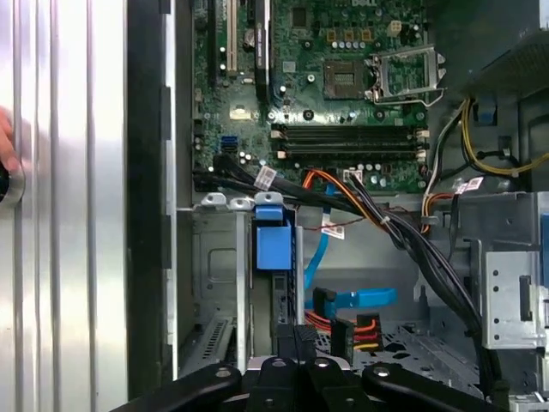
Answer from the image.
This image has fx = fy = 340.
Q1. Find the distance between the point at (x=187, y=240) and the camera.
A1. 34.2 centimeters

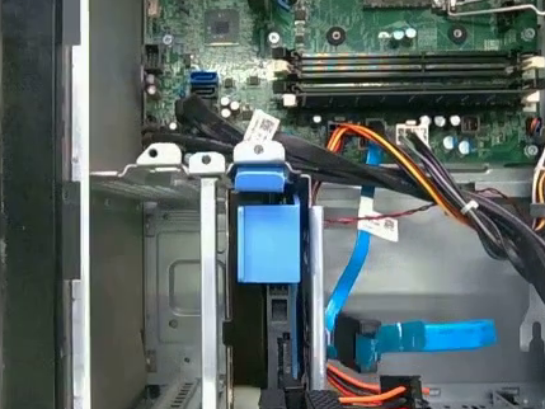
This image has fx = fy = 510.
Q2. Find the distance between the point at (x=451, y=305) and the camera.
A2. 32.6 centimeters

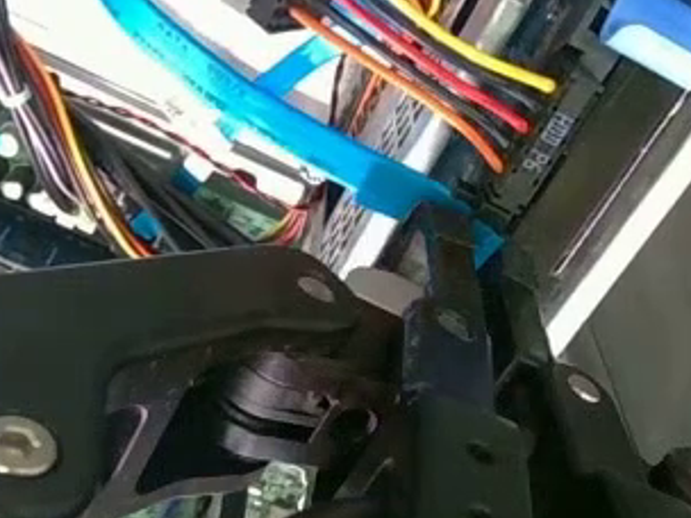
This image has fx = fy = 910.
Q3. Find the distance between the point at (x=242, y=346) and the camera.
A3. 10.0 centimeters

